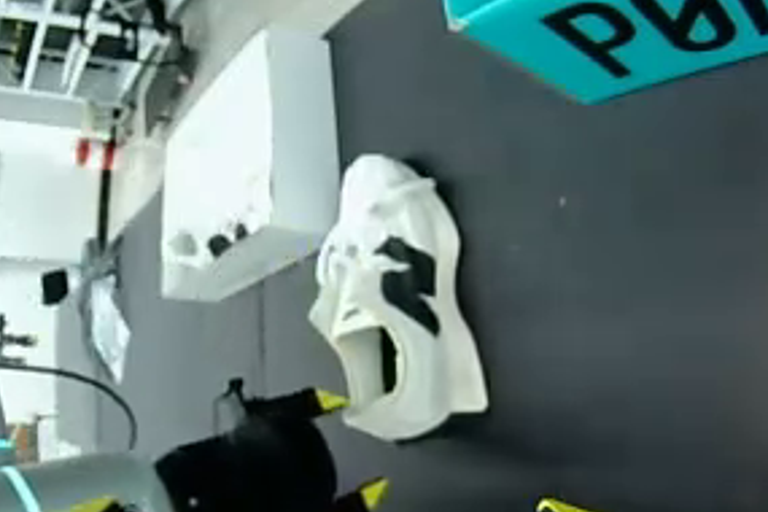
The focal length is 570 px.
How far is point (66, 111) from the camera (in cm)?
478.6
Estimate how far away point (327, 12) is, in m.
2.21
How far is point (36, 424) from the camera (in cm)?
399.6
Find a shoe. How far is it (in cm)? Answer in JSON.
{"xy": [386, 308], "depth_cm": 47.8}
